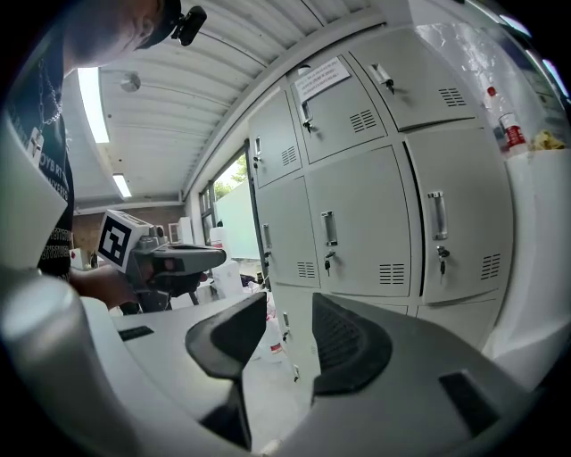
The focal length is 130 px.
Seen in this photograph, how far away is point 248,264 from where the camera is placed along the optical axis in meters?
2.320

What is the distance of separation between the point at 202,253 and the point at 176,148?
2.973 meters

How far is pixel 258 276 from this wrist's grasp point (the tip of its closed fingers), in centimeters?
194.9

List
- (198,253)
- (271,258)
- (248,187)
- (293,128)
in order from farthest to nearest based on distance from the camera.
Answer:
(248,187) → (271,258) → (293,128) → (198,253)

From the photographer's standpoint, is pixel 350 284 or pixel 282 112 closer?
pixel 350 284

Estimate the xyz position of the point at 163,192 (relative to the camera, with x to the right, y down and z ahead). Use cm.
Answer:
(-404.4, -117.1, 345.4)

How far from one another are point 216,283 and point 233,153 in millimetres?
2162

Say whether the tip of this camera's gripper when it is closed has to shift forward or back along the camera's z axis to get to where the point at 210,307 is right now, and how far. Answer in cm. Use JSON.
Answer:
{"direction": "back", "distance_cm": 4.9}

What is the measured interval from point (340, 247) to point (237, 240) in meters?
2.303

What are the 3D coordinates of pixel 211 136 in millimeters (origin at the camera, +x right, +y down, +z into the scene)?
(-1278, -1552, 1845)

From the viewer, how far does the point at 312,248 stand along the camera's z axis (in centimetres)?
47.3

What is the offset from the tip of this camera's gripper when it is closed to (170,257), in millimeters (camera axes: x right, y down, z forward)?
(-155, -12, 46)

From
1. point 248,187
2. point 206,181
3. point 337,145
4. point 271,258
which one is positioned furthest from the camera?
point 206,181

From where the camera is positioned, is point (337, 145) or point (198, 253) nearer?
point (198, 253)

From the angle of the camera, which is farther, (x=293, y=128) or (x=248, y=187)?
(x=248, y=187)

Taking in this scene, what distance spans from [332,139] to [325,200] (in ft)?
0.663

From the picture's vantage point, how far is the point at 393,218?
297 millimetres

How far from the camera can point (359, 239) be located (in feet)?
1.189

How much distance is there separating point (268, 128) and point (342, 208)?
515 mm

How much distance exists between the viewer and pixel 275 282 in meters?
0.627

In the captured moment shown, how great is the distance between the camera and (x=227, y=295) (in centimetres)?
159.1

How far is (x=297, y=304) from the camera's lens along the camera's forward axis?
1.818ft

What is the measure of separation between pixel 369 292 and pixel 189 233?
4.233 metres

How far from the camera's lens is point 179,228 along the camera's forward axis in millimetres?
3422

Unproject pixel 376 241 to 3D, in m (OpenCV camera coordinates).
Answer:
(0.246, 0.037, 0.331)

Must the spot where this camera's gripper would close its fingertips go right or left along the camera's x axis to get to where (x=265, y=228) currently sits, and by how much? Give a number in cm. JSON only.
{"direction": "left", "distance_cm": 8.9}

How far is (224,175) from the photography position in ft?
8.491
